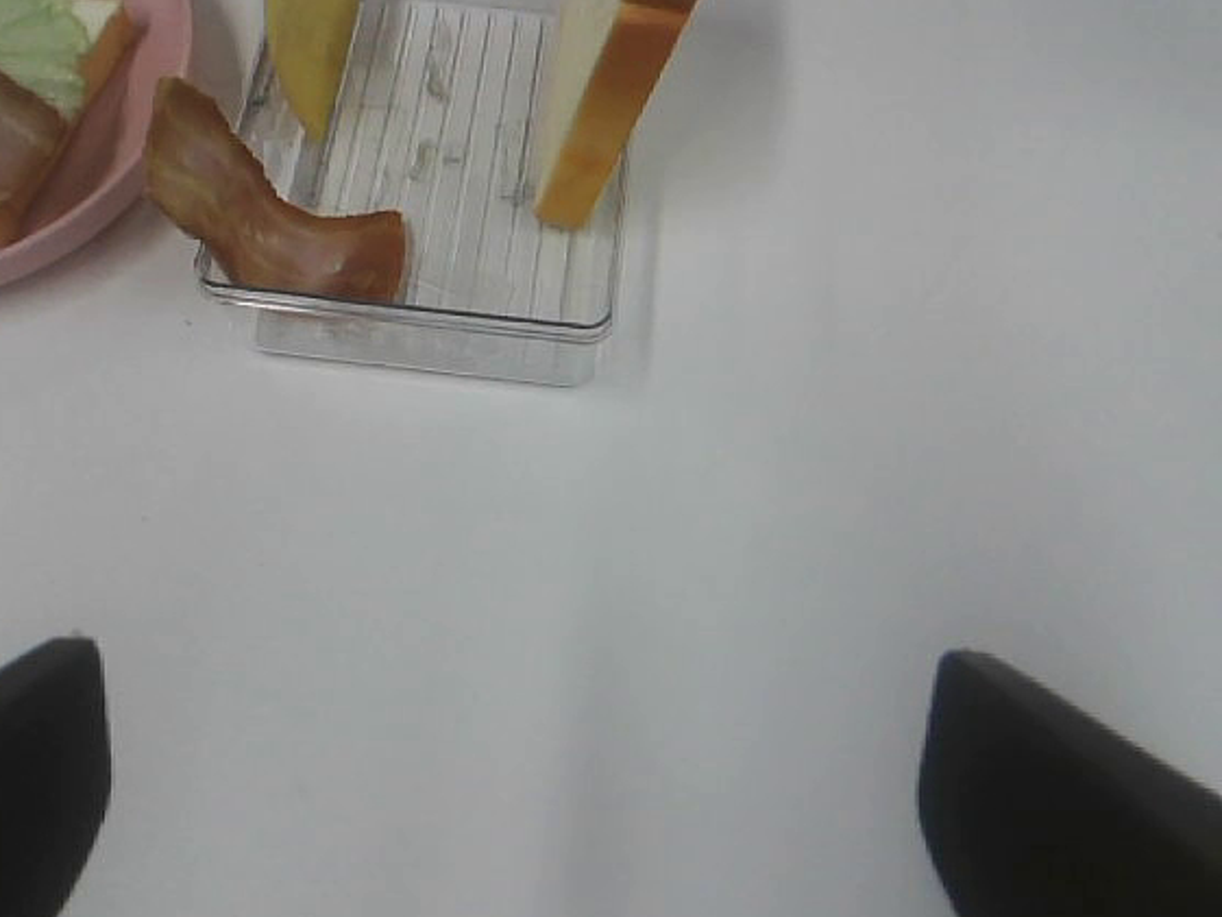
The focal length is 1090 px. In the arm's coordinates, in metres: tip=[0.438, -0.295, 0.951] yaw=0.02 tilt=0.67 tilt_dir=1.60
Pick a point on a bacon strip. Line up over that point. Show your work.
Bacon strip: pixel (253, 216)
Going straight down, the gripper lands at: (514, 763)
Gap right in the image ≈ -0.084 m
Gap up in the image ≈ 0.169 m
Image right, in the arm's axes = (cos(yaw), sin(yaw)) = (cos(0.02), sin(0.02)) = (1.000, 0.020)
Image up, in the arm's axes = (-sin(yaw), cos(yaw)) = (-0.020, 1.000)
Move = gap right · image right + gap up · image up = -0.084 · (1.000, 0.020) + 0.169 · (-0.020, 1.000) = (-0.087, 0.167) m
Target = tip + move = (0.438, -0.295) + (-0.087, 0.167) = (0.351, -0.128) m
Distance to move = √((-0.087)² + 0.167²) = 0.188 m
Lined up already (within 0.02 m)? 0.188 ≥ 0.02, so no
